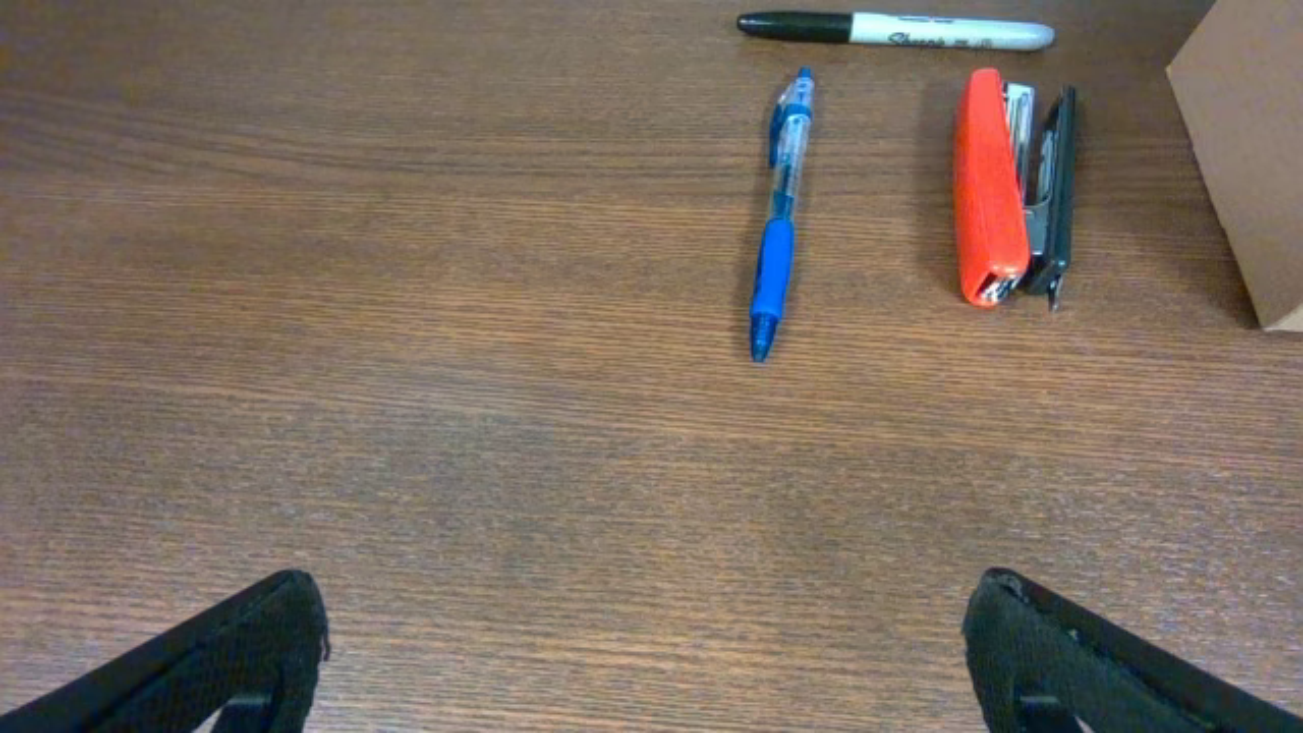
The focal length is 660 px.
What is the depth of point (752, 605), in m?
0.19
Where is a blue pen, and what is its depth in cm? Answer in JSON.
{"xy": [788, 125], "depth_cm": 26.7}
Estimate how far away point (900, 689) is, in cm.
17.9
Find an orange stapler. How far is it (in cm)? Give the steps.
Pixel: (1014, 231)
Endpoints: (956, 187), (1072, 190)
Size in pixels = sqrt((1072 - 956)^2 + (190 - 187)^2) = 116 px
Actual size ≈ 4.0 cm
Depth = focal length * actual size / size in pixels = 660 * 4.0 / 116 = 22.8 cm
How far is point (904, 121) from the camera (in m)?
0.28
